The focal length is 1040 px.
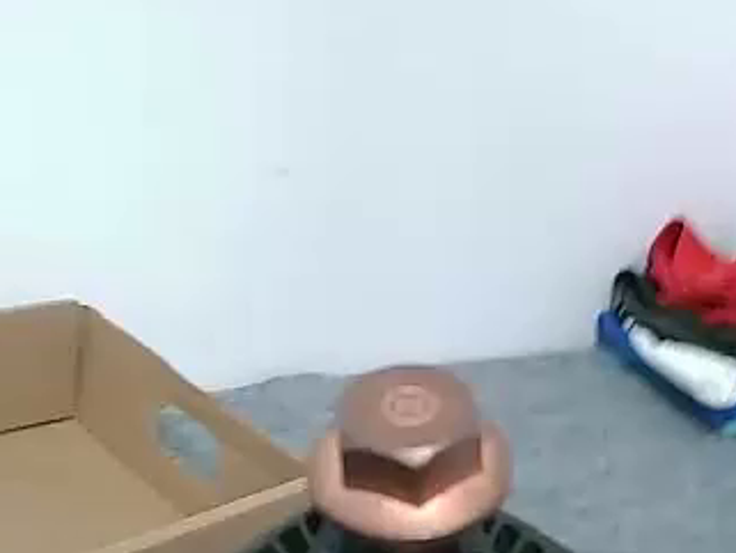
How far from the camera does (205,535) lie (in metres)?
0.40

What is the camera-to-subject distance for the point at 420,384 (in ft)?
0.40

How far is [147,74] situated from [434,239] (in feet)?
0.72

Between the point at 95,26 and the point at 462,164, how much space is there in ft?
0.81

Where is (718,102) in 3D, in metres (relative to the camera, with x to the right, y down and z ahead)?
(0.259, -0.129, 0.762)

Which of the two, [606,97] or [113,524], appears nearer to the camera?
[113,524]

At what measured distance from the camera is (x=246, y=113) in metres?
0.60

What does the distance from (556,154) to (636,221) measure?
104 mm

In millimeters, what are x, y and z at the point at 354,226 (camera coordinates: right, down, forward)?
(-8, -32, 663)

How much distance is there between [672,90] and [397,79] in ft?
0.74

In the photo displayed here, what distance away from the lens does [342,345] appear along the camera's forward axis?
2.275ft

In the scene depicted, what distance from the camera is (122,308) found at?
61.5 centimetres

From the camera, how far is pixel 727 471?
59.9 cm

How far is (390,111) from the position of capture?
2.106 feet

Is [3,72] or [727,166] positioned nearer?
[3,72]

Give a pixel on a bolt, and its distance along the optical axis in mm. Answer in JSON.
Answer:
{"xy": [409, 462], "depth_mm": 109}

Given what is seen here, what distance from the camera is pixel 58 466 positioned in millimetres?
535
